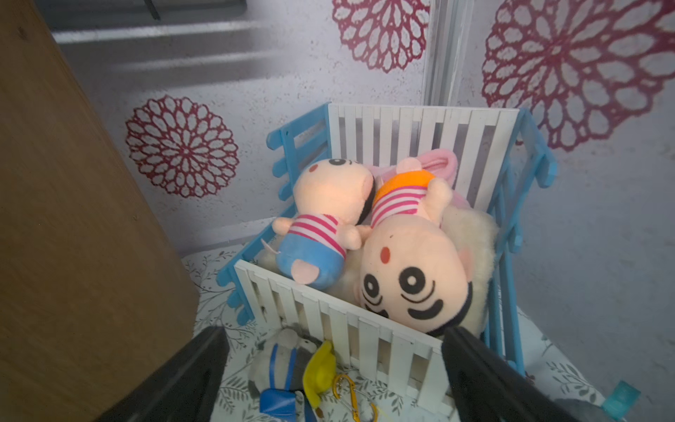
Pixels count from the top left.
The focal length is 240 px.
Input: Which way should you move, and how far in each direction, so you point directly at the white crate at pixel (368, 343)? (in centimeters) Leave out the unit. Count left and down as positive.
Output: -3.2, 12.5
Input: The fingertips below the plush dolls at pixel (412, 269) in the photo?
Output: yes
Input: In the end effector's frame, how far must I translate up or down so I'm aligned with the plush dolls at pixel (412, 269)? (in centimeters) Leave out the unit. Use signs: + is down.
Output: 4.8
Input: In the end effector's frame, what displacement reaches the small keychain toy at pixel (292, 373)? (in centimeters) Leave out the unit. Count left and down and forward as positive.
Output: 4.2, 15.1, 7.7
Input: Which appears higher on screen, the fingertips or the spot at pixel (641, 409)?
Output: the fingertips
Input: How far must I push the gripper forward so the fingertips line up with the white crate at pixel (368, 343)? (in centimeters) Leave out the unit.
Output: 8.9
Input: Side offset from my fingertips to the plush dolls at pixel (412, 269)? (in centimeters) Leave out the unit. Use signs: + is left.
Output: -6.6
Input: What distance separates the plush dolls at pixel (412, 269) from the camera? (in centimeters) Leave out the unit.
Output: 20.6
